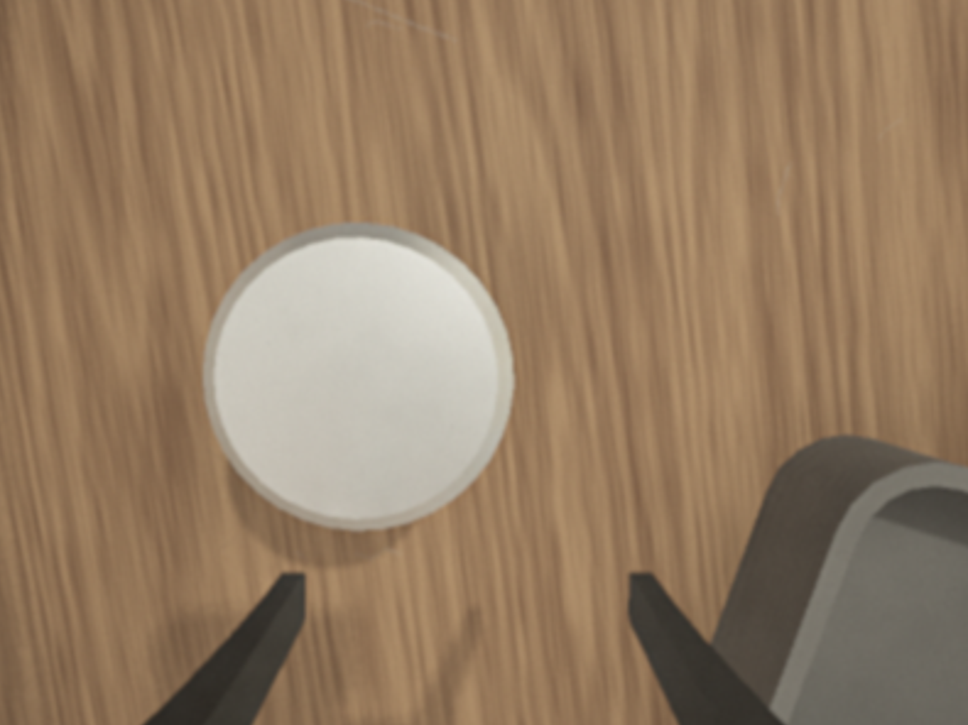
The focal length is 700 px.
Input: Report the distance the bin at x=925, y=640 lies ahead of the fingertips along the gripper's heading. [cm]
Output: Approx. 14 cm
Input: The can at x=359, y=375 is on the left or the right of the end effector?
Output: Left
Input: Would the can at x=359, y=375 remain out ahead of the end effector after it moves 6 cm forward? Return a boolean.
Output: False
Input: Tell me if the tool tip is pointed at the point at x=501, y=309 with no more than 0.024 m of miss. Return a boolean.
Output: False
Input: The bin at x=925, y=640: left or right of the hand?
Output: Right
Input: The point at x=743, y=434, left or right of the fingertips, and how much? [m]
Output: 0.11 m to the right
